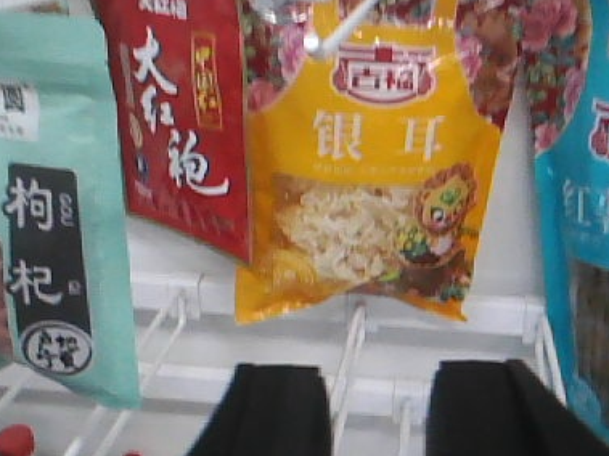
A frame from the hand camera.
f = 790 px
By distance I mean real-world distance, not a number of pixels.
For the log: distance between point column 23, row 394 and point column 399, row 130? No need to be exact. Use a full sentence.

distance from point column 23, row 394 to point column 399, row 130 is roughly 46 cm

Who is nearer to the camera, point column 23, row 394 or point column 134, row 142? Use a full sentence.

Comparing how far point column 23, row 394 and point column 134, row 142 are from the camera, the nearer is point column 134, row 142.

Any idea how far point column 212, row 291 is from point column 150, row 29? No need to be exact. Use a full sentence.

The direct distance between point column 212, row 291 and point column 150, row 29 works out to 22 cm.

